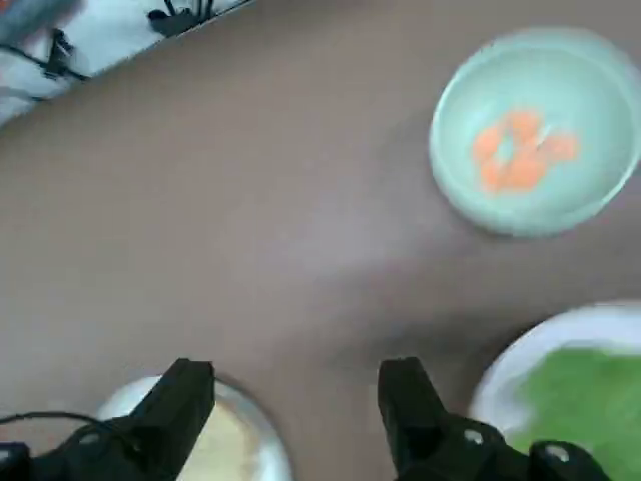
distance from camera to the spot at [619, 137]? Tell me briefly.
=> The spot at [619, 137] sits 24.2 centimeters from the camera.
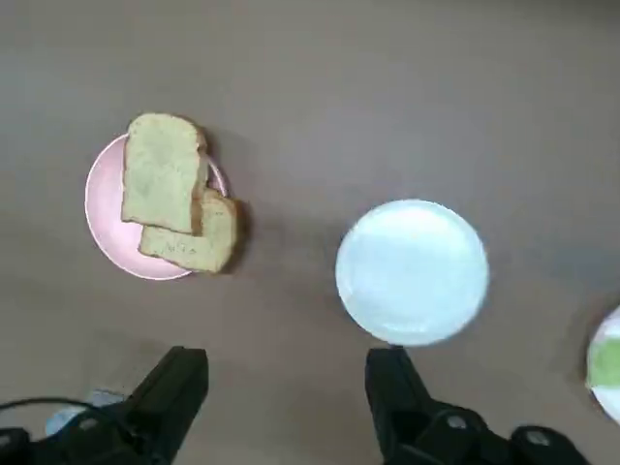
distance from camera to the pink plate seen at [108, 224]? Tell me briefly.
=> The pink plate seen at [108, 224] sits 52.0 centimeters from the camera.
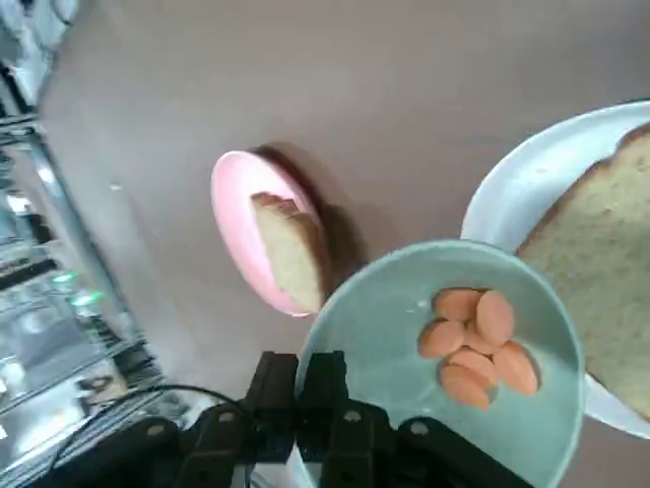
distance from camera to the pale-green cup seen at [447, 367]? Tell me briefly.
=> The pale-green cup seen at [447, 367] sits 19.0 centimeters from the camera.
